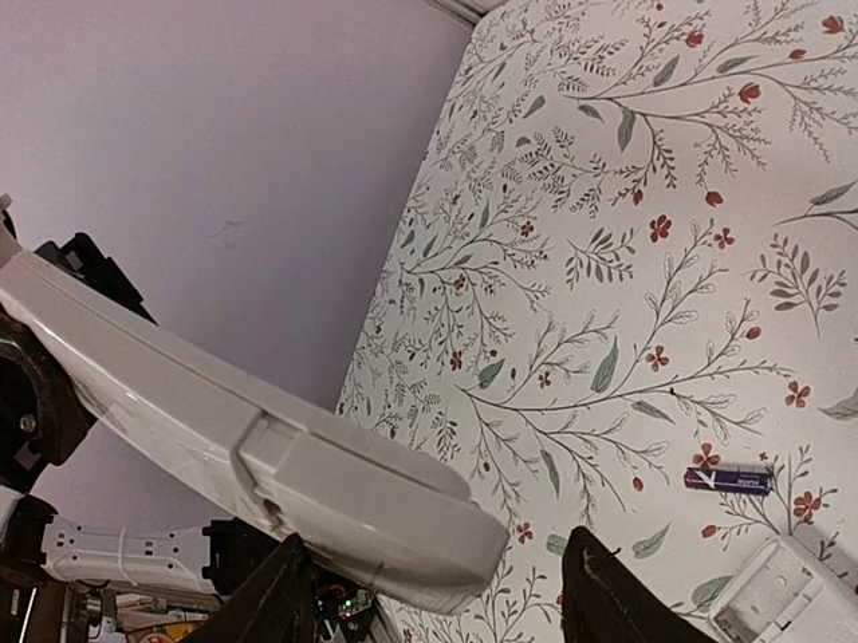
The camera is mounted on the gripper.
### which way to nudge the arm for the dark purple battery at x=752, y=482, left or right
Right

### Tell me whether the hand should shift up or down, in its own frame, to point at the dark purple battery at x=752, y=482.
Down

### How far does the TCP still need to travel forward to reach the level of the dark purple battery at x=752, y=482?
Approx. 4.9 cm

